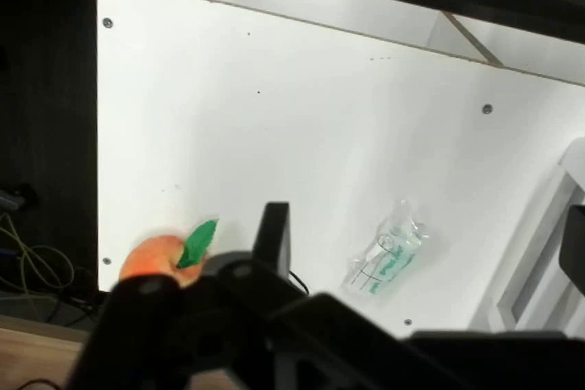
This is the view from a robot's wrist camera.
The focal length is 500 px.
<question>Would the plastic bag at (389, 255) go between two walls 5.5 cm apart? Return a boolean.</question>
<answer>true</answer>
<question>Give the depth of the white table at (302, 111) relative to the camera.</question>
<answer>about 39.4 cm</answer>
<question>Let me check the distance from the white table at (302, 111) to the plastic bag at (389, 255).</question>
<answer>about 15.0 cm</answer>
